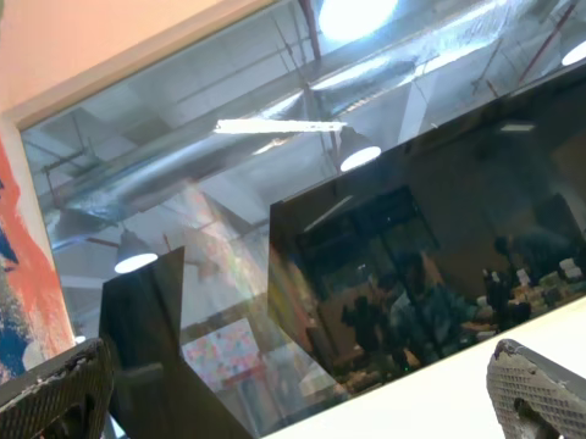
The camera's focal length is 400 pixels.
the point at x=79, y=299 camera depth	0.902 m
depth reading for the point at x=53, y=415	0.075 m
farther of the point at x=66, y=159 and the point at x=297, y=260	the point at x=66, y=159
